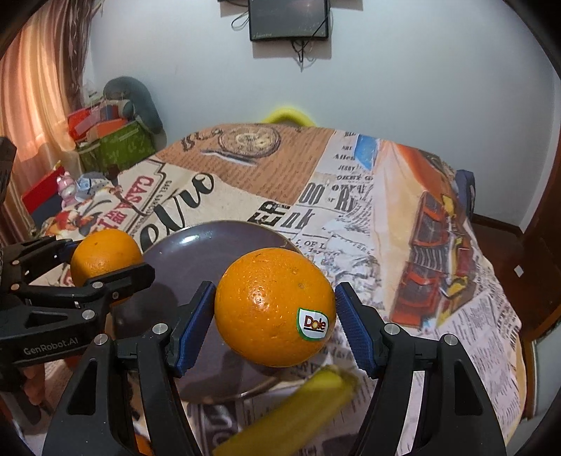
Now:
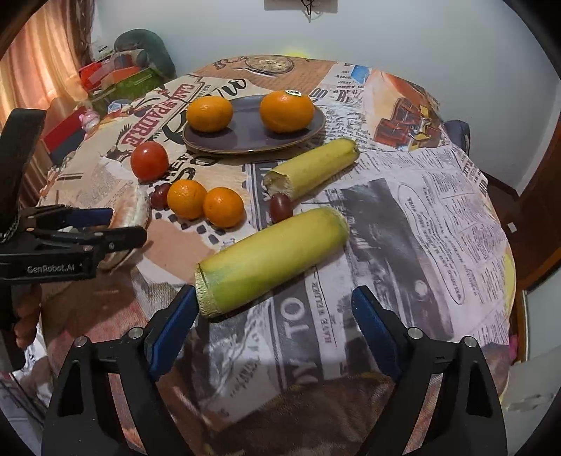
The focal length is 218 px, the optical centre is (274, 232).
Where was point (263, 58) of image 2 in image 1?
[242, 130]
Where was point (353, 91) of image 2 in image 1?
[359, 188]
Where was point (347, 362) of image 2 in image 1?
out of view
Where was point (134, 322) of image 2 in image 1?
out of view
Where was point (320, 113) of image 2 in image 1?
hidden
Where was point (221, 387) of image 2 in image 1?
out of view
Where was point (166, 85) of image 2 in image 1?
[120, 177]
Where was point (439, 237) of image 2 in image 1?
out of view
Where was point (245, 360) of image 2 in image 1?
out of view
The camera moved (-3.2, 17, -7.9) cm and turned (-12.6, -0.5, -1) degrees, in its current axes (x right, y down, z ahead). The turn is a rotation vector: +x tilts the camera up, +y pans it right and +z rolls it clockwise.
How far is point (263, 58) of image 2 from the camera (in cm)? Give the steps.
Same point in image 1: (242, 130)
Lens distortion: too large to triangulate
Depth by eye ≈ 47.3 cm
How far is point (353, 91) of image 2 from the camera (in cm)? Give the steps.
Same point in image 1: (359, 188)
Lens distortion: too large to triangulate
Depth by eye ≈ 38.0 cm
